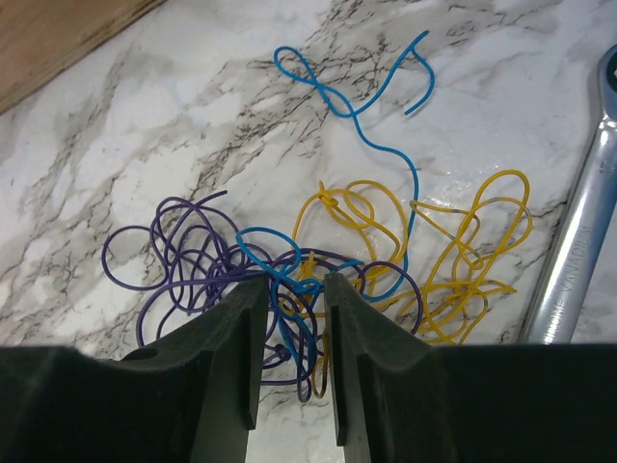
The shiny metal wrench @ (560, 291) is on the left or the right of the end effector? Right
